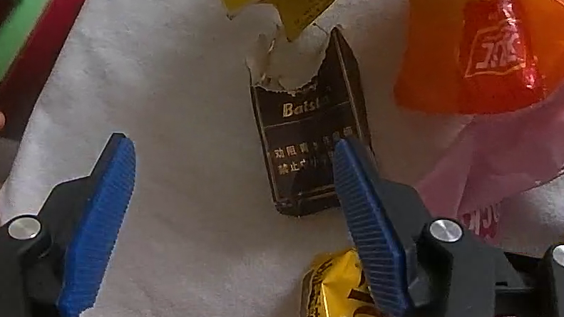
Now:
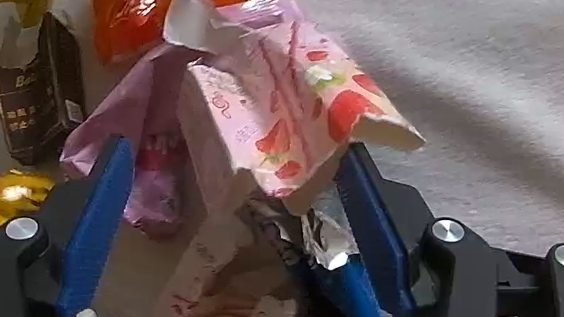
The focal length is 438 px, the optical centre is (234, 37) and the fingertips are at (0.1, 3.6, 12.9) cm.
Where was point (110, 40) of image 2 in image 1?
[462, 93]
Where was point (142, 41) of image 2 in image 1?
[517, 105]
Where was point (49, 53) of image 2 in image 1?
[346, 85]
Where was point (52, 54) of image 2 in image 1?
[350, 86]
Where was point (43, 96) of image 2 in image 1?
[331, 136]
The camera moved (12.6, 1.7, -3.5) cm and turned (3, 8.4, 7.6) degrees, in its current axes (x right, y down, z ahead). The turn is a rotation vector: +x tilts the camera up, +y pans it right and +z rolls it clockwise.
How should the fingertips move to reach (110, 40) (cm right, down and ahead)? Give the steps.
Same point in image 1: (462, 93)
Lens distortion: too large to triangulate
Estimated depth ≈ 19.0 cm
Right of the camera = (x - centre x) · depth / focal length = (110 - 234) · 19.0 / 438 = -5.4 cm
Down from the camera = (y - centre y) · depth / focal length = (40 - 37) · 19.0 / 438 = 0.1 cm
Offset = (right, down, depth) - fingertips = (-5.4, 0.1, 19.0) - (0.1, 3.6, 12.9) = (-5.5, -3.5, 6.1) cm
Between the fingers? no
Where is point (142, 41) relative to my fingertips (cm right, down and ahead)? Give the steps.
Same point in image 1: (517, 105)
Lens distortion: too large to triangulate
Estimated depth ≈ 18.3 cm
Right of the camera = (x - centre x) · depth / focal length = (142 - 234) · 18.3 / 438 = -3.8 cm
Down from the camera = (y - centre y) · depth / focal length = (41 - 37) · 18.3 / 438 = 0.2 cm
Offset = (right, down, depth) - fingertips = (-3.8, 0.2, 18.3) - (0.1, 3.6, 12.9) = (-3.9, -3.4, 5.4) cm
Between the fingers? no
